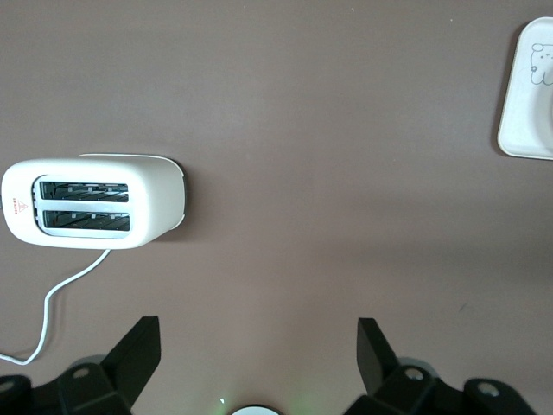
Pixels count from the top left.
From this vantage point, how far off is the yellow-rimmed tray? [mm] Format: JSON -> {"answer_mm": null}
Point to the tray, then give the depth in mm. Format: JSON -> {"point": [526, 96], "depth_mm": 562}
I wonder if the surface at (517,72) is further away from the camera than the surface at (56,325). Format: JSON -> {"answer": false}
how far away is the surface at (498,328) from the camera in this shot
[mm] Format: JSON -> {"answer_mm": 642}
